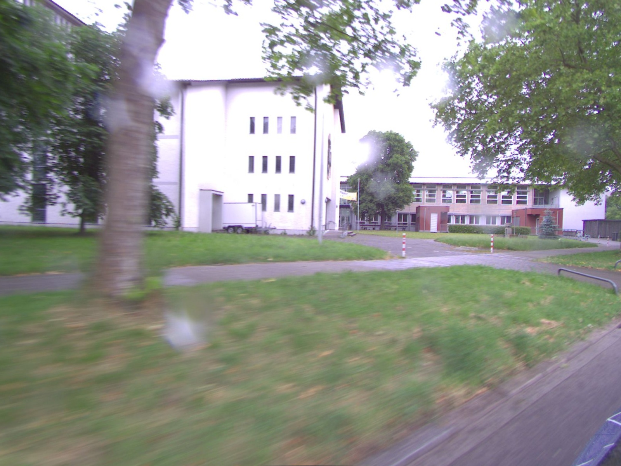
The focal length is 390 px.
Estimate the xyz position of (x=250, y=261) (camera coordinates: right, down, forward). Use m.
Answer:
(-1.64, 0.76, 10.55)

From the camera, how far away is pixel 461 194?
242ft

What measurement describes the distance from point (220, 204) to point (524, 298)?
24623 mm

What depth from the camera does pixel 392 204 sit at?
2149 inches

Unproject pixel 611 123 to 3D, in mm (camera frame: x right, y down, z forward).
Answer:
(12992, -4530, 16576)

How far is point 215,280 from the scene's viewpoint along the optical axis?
688cm

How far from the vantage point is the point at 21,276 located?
23.5ft

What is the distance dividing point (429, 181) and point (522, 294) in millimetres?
59764

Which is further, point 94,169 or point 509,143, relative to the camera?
point 509,143

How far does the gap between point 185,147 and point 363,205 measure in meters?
35.5

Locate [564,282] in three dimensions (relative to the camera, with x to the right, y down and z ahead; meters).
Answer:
(5.97, 1.11, 9.05)

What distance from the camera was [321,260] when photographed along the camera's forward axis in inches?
472

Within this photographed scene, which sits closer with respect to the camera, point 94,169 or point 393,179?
point 94,169

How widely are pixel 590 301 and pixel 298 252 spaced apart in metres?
7.64

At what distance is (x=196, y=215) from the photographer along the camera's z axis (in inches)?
1055

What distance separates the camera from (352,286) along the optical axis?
22.9ft

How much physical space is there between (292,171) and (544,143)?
17054 millimetres

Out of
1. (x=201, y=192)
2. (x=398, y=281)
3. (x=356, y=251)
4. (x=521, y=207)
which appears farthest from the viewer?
(x=521, y=207)

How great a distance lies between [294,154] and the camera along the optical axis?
30345 mm

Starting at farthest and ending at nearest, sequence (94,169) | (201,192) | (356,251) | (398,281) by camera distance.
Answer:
1. (201,192)
2. (94,169)
3. (356,251)
4. (398,281)

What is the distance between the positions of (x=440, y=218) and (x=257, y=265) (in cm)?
5204

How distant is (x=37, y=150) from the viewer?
11648mm

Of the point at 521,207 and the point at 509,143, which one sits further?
the point at 521,207
